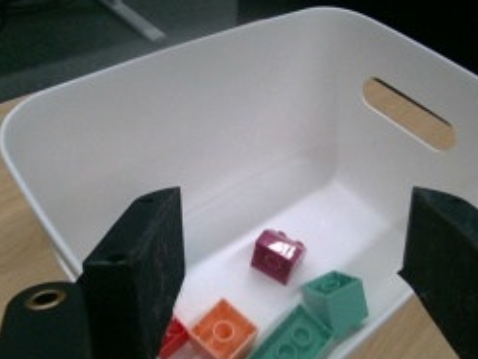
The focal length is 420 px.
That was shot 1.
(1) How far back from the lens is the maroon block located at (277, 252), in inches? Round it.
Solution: The maroon block located at (277, 252) sits 12 inches from the camera.
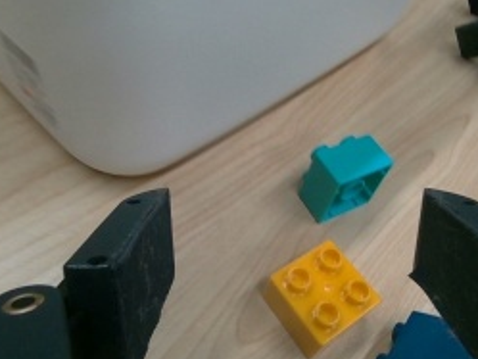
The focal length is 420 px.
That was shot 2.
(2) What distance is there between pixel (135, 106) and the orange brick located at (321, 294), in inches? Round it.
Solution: The distance from pixel (135, 106) to the orange brick located at (321, 294) is 4 inches.
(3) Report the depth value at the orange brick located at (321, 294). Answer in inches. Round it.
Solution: Along the camera's viewing axis, the orange brick located at (321, 294) is 6 inches out.
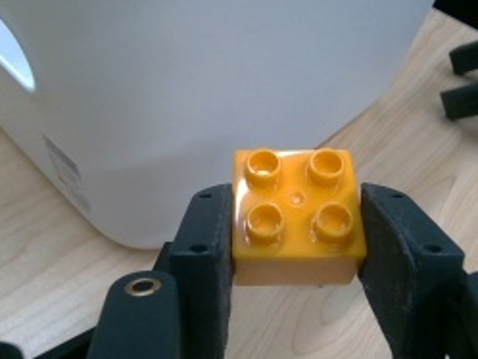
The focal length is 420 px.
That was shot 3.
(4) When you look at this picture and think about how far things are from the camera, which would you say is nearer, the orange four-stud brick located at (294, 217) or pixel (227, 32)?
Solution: Depth-wise, of the orange four-stud brick located at (294, 217) and pixel (227, 32), the nearer is the orange four-stud brick located at (294, 217).
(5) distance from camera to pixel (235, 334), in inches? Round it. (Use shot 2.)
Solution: The distance from the camera to pixel (235, 334) comes out to 6 inches.
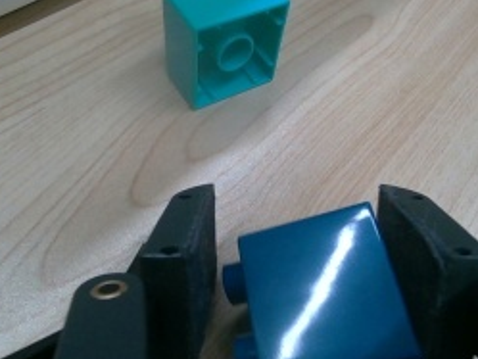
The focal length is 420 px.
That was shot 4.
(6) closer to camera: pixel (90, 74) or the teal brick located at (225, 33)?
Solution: For pixel (90, 74) versus the teal brick located at (225, 33), closer to the camera is the teal brick located at (225, 33).
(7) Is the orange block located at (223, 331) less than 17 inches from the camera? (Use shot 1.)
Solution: Yep
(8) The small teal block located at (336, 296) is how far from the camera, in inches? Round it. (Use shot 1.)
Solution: From where the picture was taken, the small teal block located at (336, 296) is about 11 inches away.
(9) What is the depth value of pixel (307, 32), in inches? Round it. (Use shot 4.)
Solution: In camera coordinates, pixel (307, 32) has a depth of 6 inches.
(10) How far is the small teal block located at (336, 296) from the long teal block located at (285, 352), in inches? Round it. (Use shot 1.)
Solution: Between the small teal block located at (336, 296) and the long teal block located at (285, 352), the distance is 2 inches.
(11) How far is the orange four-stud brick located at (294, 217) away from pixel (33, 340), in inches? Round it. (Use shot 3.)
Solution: The segment joining the orange four-stud brick located at (294, 217) and pixel (33, 340) has a length of 6 inches.
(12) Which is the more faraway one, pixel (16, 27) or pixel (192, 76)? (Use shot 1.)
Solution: Of the pair pixel (16, 27) and pixel (192, 76), the one farther out is pixel (16, 27).
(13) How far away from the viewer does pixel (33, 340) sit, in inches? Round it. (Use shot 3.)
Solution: The estimated depth of pixel (33, 340) from the camera is 7 inches.
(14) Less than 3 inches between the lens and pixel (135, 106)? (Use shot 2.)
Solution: Nope
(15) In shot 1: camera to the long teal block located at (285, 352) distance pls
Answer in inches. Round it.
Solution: The camera is separated from the long teal block located at (285, 352) by 10 inches.
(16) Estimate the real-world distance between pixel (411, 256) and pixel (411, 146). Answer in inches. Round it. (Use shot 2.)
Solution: As the crow flies, pixel (411, 256) to pixel (411, 146) is 3 inches.
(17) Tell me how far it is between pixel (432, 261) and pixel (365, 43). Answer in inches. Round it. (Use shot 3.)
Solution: Straight-line distance, pixel (432, 261) to pixel (365, 43): 7 inches.
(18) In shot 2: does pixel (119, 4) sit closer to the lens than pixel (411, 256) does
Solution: Yep
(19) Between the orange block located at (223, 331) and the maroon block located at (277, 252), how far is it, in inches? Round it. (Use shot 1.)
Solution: The orange block located at (223, 331) lies at a distance from the maroon block located at (277, 252) of about 3 inches.
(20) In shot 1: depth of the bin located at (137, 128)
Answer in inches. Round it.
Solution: The z-distance from the camera to the bin located at (137, 128) is 10 inches.
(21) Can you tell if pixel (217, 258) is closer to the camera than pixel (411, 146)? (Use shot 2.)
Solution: Yep
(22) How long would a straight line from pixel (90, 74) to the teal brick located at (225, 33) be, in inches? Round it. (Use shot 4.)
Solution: Pixel (90, 74) and the teal brick located at (225, 33) are 2 inches apart.
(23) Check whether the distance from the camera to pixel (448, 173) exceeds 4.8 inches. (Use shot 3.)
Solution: Yep
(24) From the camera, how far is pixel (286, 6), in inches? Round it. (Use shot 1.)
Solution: The camera is separated from pixel (286, 6) by 47 inches.
